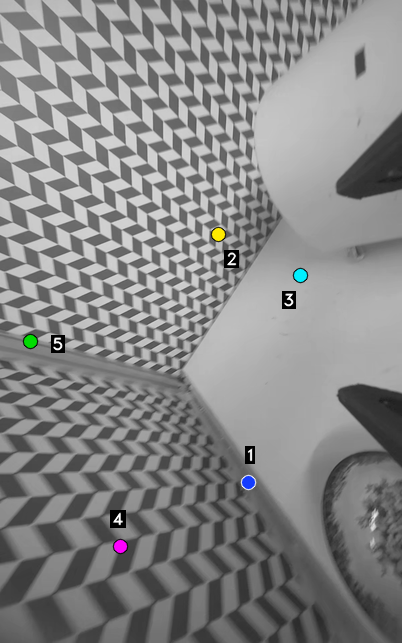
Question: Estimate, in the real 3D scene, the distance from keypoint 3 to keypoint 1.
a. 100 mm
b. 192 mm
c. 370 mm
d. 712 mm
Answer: c

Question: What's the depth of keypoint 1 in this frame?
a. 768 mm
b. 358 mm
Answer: b

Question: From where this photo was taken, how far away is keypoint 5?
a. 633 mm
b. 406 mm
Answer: b

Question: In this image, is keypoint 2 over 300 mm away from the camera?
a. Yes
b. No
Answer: a

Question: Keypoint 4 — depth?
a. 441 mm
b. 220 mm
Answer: b

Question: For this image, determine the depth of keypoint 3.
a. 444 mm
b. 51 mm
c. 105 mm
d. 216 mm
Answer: a

